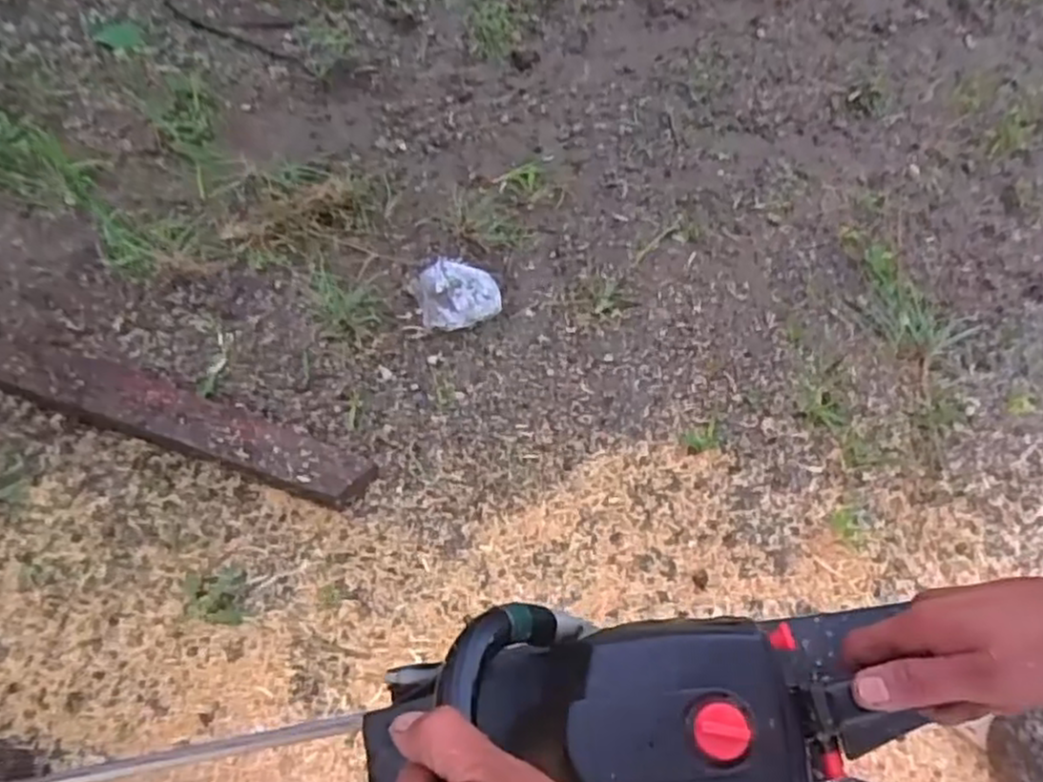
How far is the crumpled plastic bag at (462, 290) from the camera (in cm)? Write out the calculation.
Edge pixels: (414, 295), (501, 295)
Actual span ~ 14.5 cm
Apparent span = 501 - 414 = 87 px
Focal length ~ 730 px
Distance = focal length * actual span / apparent span = 730 * 14.5 / 87 = 121.7 cm
